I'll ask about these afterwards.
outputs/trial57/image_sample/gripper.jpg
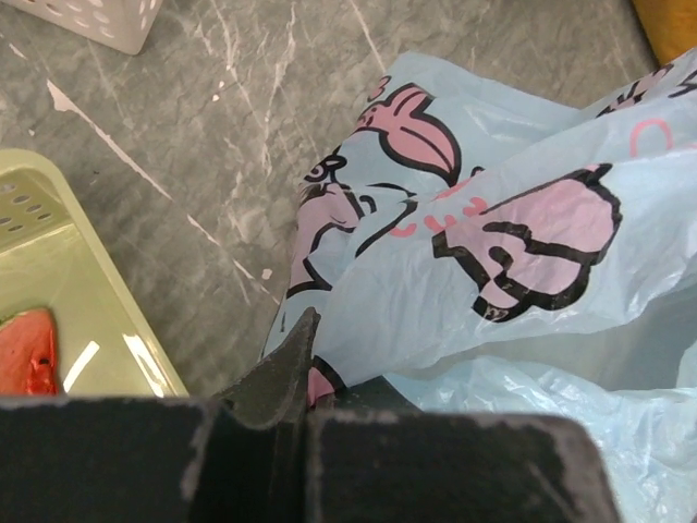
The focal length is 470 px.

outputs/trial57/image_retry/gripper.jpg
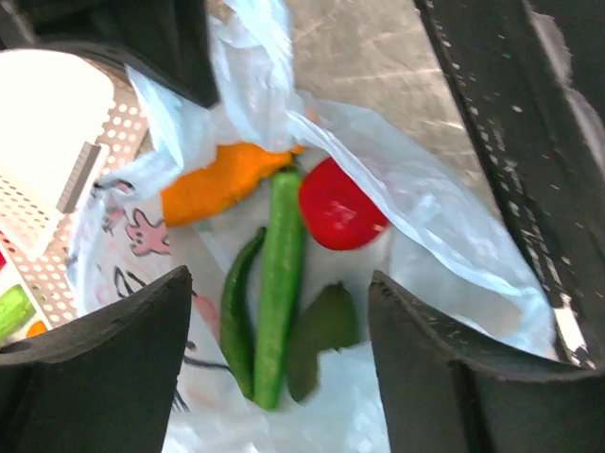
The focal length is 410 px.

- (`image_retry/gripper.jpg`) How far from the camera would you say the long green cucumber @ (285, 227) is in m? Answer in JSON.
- {"estimate_m": 0.361}
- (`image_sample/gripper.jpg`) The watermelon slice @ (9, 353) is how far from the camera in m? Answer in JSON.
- {"estimate_m": 0.238}
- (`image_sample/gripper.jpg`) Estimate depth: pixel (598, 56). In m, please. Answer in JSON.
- {"estimate_m": 0.416}
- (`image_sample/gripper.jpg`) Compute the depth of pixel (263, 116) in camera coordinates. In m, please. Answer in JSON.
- {"estimate_m": 0.319}
